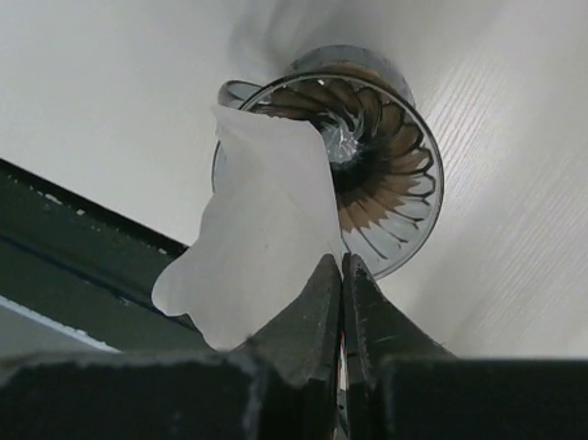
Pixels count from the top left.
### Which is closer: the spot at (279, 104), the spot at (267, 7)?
the spot at (279, 104)

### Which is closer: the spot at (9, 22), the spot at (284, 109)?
the spot at (284, 109)

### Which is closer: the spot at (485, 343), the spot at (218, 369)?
the spot at (218, 369)

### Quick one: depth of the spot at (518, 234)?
40 centimetres

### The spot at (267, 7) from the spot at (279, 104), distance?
14 centimetres

